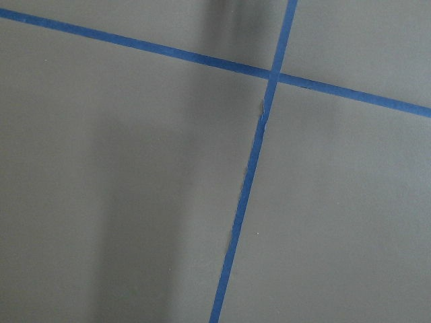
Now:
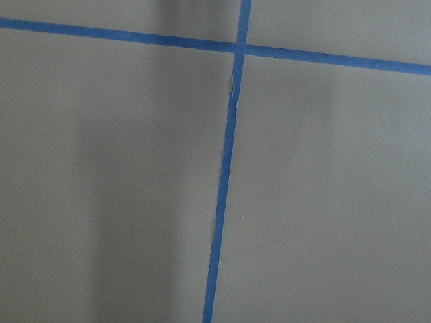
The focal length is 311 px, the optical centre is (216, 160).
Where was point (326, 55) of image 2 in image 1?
[353, 91]
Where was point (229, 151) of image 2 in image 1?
[253, 170]
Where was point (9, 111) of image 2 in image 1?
[50, 107]
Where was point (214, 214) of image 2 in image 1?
[231, 227]
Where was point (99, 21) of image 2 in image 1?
[146, 35]
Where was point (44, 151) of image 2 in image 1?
[79, 149]
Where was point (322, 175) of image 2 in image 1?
[337, 202]
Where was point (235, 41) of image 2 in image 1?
[270, 68]
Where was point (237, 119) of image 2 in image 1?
[263, 140]
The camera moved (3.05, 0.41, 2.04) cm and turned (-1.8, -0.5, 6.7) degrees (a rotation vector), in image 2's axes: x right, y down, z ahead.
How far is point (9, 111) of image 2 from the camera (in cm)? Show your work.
Same point in image 1: (50, 107)
Lens distortion: small
With the camera's turn undone = (50, 107) rotated by (1.8, 0.5, -6.7) degrees = (47, 117)
Parallax in x = 47 - 9 = 38 px
Pixels from centre = 47 - 216 = -169 px
Depth = (focal length * move right - pixels from centre * move ahead) / parallax = (311 * 3.05 - (-169) * 2.04) / 38 = (948.55 - (-344.76)) / 38 = 1293.31 / 38 = 34.0 cm
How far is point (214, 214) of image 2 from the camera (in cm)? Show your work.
Same point in image 1: (231, 227)
Lens distortion: small
With the camera's turn undone = (231, 227) rotated by (1.8, 0.5, -6.7) degrees = (241, 215)
Parallax in x = 241 - 214 = 27 px
Pixels from centre = 241 - 216 = 25 px
Depth = (focal length * move right - pixels from centre * move ahead) / parallax = (311 * 3.05 - 25 * 2.04) / 27 = (948.55 - 51) / 27 = 897.55 / 27 = 33.2 cm
